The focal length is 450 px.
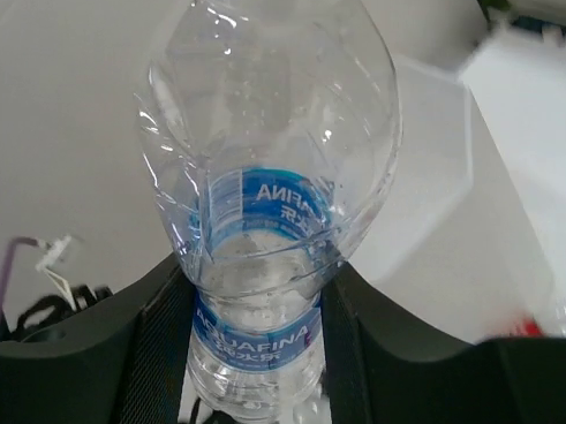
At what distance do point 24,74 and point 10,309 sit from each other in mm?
424

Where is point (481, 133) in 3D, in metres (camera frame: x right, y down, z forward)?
(0.148, -0.059, 0.335)

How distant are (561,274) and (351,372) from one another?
1.632 ft

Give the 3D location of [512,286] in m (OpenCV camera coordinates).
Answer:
(0.212, 0.069, 0.417)

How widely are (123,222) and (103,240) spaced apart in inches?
1.84

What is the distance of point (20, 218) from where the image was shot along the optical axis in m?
0.67

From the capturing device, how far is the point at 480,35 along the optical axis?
2.565 feet

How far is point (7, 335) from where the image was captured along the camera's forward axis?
0.39 metres

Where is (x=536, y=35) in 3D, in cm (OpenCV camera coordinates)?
(37.2, -26.0, 65.3)

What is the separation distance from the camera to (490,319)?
1.433 ft

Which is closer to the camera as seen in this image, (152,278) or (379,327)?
(379,327)

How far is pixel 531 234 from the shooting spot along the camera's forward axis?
44.0cm

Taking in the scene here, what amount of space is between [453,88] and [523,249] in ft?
0.57

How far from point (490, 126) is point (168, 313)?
64.3 cm

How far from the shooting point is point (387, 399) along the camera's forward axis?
6.2cm

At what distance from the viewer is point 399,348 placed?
69 mm

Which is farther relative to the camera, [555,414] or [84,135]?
[84,135]

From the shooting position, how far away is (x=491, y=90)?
26.24 inches

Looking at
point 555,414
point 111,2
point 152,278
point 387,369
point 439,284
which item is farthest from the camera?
point 111,2

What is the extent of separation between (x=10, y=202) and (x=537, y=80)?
0.77 meters

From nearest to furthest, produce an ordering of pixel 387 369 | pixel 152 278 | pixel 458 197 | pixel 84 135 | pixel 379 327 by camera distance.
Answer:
pixel 387 369 < pixel 379 327 < pixel 152 278 < pixel 458 197 < pixel 84 135

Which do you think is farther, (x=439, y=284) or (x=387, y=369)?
(x=439, y=284)

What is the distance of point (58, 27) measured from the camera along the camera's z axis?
538 mm
